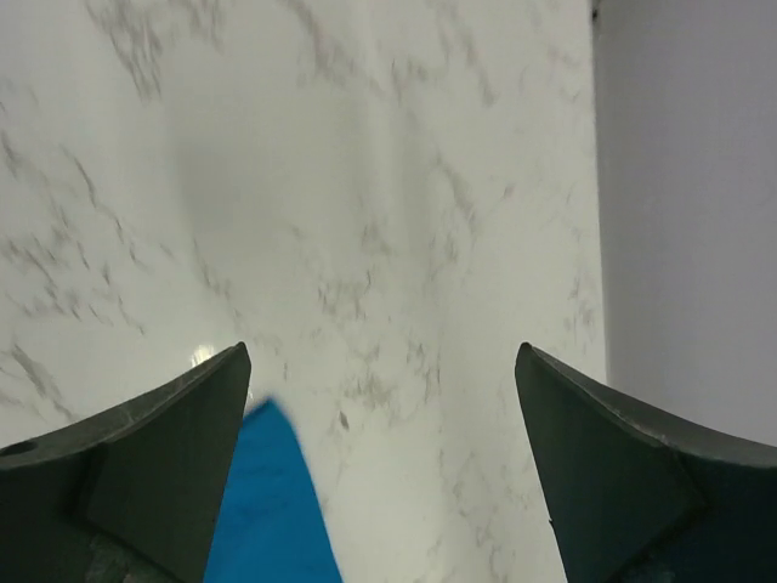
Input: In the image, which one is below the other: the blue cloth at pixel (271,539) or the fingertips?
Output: the blue cloth at pixel (271,539)
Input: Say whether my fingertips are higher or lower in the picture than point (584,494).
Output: higher
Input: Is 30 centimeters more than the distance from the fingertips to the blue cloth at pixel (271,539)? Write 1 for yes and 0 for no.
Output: 1
